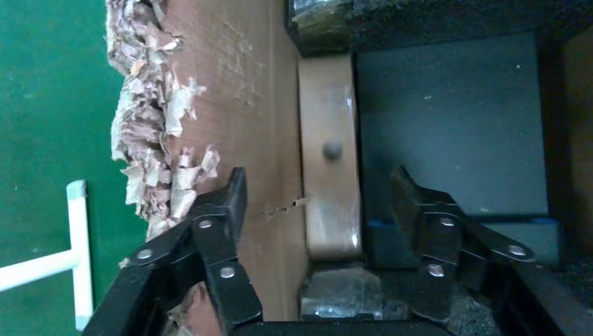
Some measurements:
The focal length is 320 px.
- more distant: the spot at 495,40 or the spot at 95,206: The spot at 95,206.
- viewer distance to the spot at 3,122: 14.8 inches.
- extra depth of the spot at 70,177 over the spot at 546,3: 4.9 inches.
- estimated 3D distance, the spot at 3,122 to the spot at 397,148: 17.6 inches.
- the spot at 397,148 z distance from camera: 12.4 inches.
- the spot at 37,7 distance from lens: 13.9 inches.
